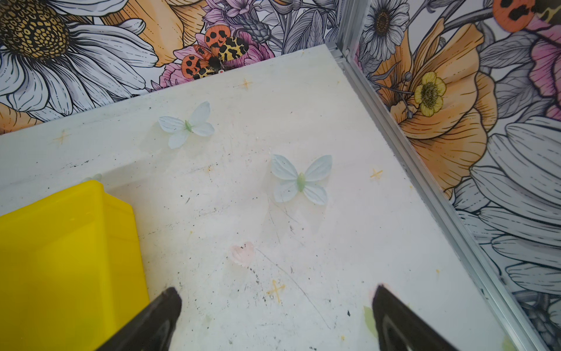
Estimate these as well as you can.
the spot at pixel (309, 234) depth from viewpoint:
29.0 centimetres
relative depth the spot at pixel (431, 123) wrt the spot at pixel (414, 284):
7.9 centimetres
distant one of the spot at pixel (126, 141), the spot at pixel (339, 35):
The spot at pixel (339, 35)
line length the spot at pixel (414, 284) to the spot at pixel (126, 141):
52.2 centimetres
the spot at pixel (467, 327) distance from viewpoint:
23.9 centimetres
